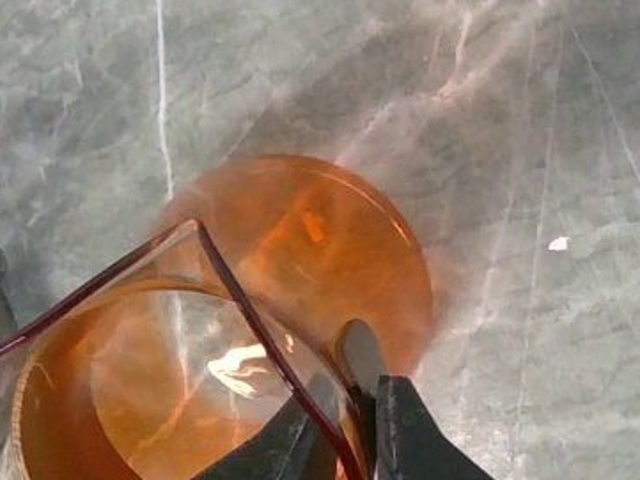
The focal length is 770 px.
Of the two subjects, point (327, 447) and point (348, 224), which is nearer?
point (327, 447)

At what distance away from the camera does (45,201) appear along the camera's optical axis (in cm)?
28.3

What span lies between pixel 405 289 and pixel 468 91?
0.199 feet

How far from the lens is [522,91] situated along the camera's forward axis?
21.6cm

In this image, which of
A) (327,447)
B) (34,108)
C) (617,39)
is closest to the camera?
(327,447)

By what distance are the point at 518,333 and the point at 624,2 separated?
0.321 feet

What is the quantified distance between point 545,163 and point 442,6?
5.3 cm

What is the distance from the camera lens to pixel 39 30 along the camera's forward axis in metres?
0.269

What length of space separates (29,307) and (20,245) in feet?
0.077

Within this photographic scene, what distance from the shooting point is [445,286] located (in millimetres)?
235

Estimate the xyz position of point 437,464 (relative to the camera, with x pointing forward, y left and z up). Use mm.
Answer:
(92, -14, -28)

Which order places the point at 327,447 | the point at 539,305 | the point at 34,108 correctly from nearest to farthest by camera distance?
the point at 327,447 → the point at 539,305 → the point at 34,108

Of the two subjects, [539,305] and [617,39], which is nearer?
[617,39]

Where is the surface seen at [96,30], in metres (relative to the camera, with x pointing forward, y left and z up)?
(0.262, 0.072, 0.067)

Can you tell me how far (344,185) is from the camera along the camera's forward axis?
237mm

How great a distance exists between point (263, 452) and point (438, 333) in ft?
0.483

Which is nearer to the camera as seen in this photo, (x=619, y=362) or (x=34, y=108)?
(x=619, y=362)

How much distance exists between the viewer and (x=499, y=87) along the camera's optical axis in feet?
0.715

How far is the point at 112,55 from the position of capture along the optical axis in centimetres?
26.1

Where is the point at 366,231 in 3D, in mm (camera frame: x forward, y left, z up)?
(230, -14, 2)

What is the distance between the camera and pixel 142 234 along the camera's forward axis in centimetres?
27.1

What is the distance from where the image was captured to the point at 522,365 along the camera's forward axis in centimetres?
23.1

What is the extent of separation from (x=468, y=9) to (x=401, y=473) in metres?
0.161
